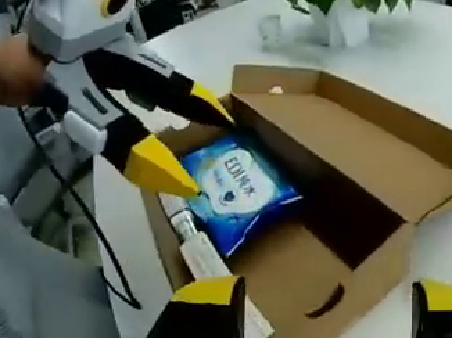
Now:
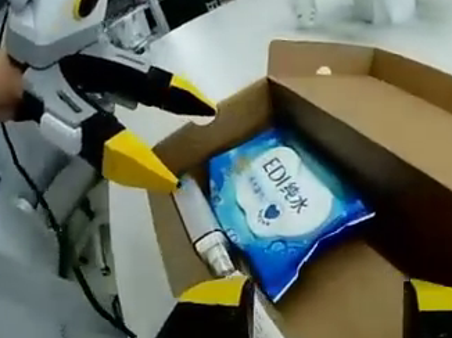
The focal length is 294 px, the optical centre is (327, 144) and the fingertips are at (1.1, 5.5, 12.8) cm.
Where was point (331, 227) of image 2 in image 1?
[269, 205]
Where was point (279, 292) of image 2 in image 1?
[229, 251]
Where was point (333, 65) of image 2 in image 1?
[284, 86]
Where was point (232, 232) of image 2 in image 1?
[198, 210]
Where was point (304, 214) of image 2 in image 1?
[252, 197]
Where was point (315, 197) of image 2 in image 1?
[261, 185]
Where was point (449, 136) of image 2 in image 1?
[370, 143]
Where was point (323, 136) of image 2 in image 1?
[272, 142]
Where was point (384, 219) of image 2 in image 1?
[310, 201]
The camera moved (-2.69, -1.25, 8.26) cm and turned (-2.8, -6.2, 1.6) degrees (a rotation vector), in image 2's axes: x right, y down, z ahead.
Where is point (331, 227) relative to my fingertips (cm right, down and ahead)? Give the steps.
Match in image 1: (269, 205)
Lens distortion: small
With the camera's turn undone = (269, 205) rotated by (2.8, 6.2, -1.6) degrees = (303, 190)
Disparity in y = 190 − 227 = -37 px
Pixels from centre = 190 − 144 = 46 px
Depth = (focal length × move down − pixels from centre × move ahead) ÷ disparity = (294 × (-1.25) − 46 × 8.26) ÷ (-37) = (-367.5 − 379.96) ÷ (-37) = -747.46 ÷ (-37) = 20.2 cm
Right of the camera ≈ 0.3 cm
Down from the camera ≈ 5.9 cm
Offset = (right, down, depth) − fingertips = (0.3, 5.9, 20.2) − (1.1, 5.5, 12.8) = (-0.8, 0.4, 7.4) cm
Is that point where the fingertips would close? no
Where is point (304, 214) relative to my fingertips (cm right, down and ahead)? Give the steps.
Match in image 1: (252, 197)
Lens distortion: small
With the camera's turn undone = (252, 197) rotated by (2.8, 6.2, -1.6) degrees = (287, 183)
Disparity in y = 183 − 214 = -31 px
Pixels from centre = 183 − 144 = 39 px
Depth = (focal length × move down − pixels from centre × move ahead) ÷ disparity = (294 × (-1.25) − 39 × 8.26) ÷ (-31) = (-367.5 − 322.14) ÷ (-31) = -689.64 ÷ (-31) = 22.2 cm
Right of the camera = (x − centre x) × depth ÷ focal length = (304 − 327) × 22.2 ÷ 294 = -1.7 cm
Down from the camera = (y − centre y) × depth ÷ focal length = (214 − 144) × 22.2 ÷ 294 = 5.3 cm
Offset = (right, down, depth) − fingertips = (-1.7, 5.3, 22.2) − (1.1, 5.5, 12.8) = (-2.8, -0.2, 9.4) cm
Is that point where the fingertips would close? no
